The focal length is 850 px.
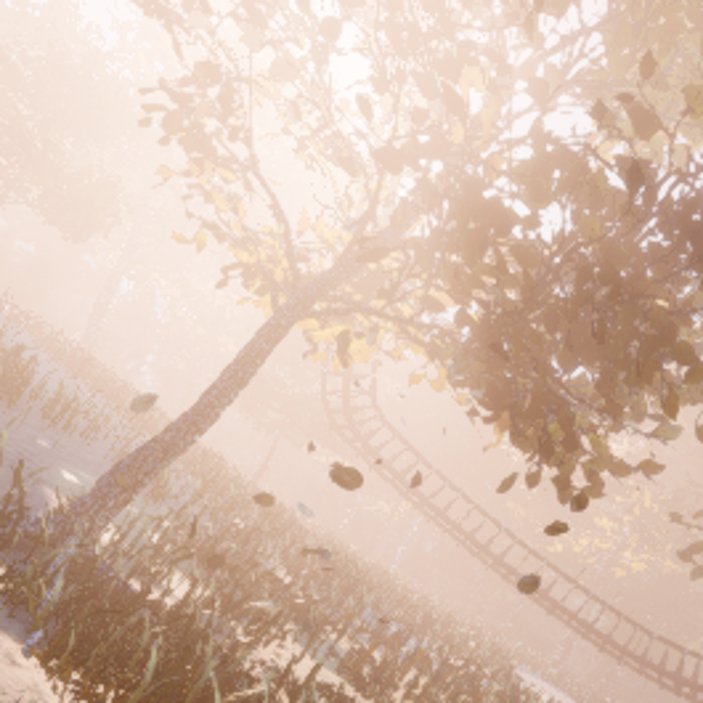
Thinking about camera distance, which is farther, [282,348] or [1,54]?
[282,348]

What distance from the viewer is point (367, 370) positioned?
50114 mm

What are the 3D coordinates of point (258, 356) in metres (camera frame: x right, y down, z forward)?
(-1.45, 0.20, 13.68)

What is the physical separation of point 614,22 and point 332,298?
6.15 metres

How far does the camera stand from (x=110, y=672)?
9530 millimetres

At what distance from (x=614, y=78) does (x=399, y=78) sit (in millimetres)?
4527

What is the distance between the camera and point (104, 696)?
810cm

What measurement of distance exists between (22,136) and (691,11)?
3265 centimetres

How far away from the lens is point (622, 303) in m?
10.9

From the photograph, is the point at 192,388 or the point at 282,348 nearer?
the point at 282,348

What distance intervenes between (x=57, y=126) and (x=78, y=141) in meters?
1.10

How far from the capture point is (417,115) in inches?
465

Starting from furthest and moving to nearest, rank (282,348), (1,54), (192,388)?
(192,388), (282,348), (1,54)

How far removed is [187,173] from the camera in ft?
54.3

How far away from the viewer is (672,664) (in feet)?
213

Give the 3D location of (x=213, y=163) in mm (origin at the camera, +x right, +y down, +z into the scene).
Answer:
(-2394, -3111, 15910)

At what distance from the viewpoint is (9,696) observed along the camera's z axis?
7571 millimetres

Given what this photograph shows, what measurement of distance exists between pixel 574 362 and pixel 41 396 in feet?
55.3

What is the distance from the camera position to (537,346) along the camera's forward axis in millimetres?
12420

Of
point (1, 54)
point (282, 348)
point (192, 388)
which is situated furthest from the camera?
point (192, 388)

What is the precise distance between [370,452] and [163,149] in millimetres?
23529

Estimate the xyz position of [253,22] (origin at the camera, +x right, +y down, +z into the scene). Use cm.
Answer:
(-129, -423, 1253)
